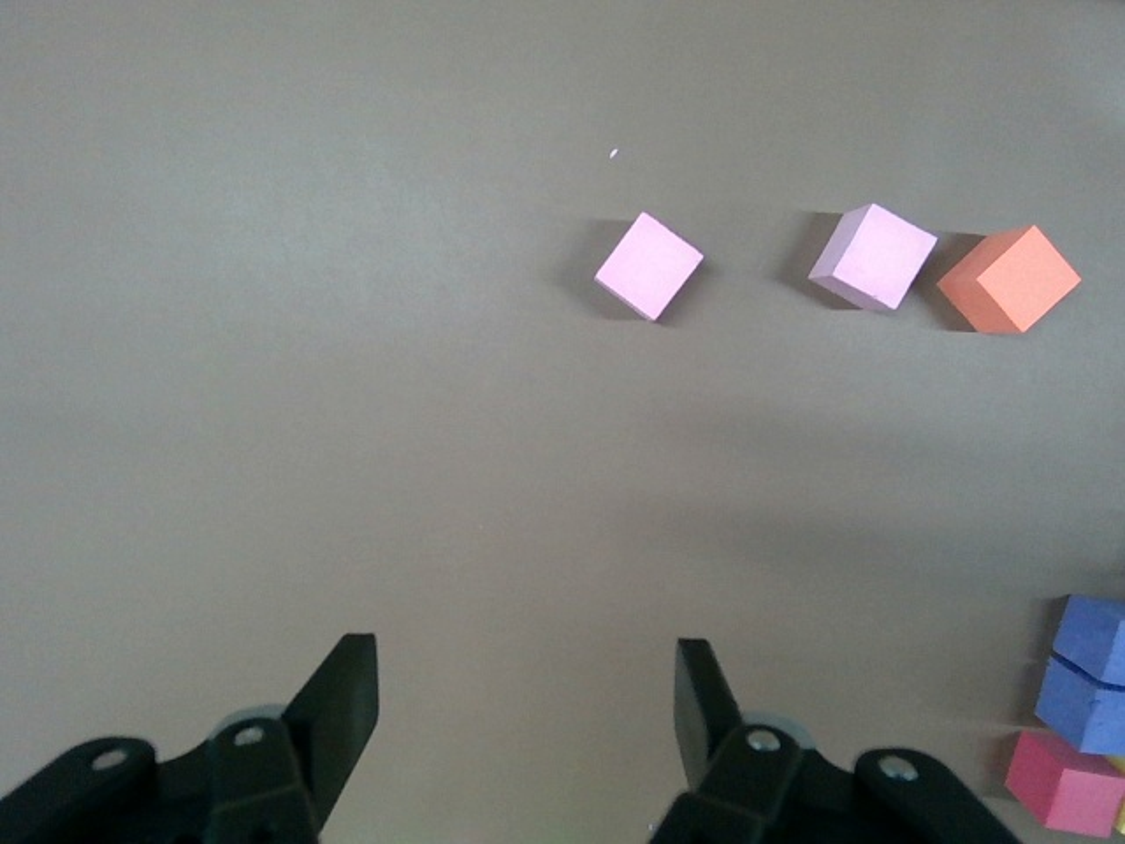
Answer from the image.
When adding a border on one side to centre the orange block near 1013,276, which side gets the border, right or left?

right

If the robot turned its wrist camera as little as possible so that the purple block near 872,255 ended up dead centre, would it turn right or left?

right

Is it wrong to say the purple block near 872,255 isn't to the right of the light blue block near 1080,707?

no

